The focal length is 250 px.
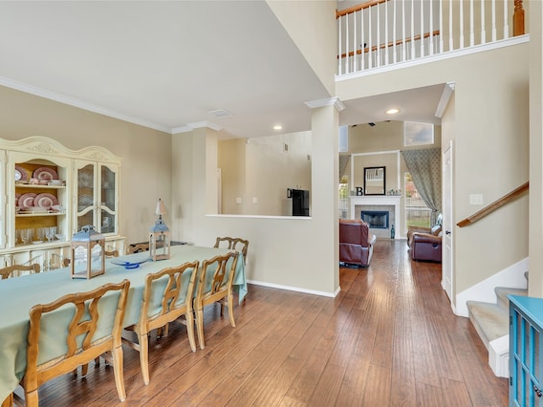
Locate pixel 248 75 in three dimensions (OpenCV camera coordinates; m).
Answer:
(-0.25, -1.40, 2.79)

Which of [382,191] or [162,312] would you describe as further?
[382,191]

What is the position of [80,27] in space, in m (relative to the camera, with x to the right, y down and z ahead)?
(-1.50, -1.39, 2.04)

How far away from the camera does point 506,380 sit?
1831 mm

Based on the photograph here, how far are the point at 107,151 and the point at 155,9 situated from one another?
242 centimetres

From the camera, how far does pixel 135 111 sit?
395 cm

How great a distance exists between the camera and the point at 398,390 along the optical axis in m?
1.79

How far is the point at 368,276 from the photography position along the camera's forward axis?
4.53m

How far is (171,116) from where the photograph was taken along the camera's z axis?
4165mm

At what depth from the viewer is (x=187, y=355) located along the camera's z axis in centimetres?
223

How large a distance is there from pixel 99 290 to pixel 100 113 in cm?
334

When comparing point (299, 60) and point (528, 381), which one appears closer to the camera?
point (528, 381)

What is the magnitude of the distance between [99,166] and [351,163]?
25.8ft

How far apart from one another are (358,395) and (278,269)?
227 centimetres

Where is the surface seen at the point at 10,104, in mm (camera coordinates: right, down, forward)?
(-2972, -1128, 2977)

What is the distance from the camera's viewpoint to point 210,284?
256cm

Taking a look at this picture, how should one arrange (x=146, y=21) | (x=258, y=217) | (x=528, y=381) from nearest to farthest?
(x=528, y=381)
(x=146, y=21)
(x=258, y=217)

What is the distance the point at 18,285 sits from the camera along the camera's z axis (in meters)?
1.80

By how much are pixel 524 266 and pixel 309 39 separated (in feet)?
10.8

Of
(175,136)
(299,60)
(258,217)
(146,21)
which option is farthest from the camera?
(175,136)

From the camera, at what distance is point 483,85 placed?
279 cm

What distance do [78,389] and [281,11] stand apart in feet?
10.4

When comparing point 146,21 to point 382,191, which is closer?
point 146,21
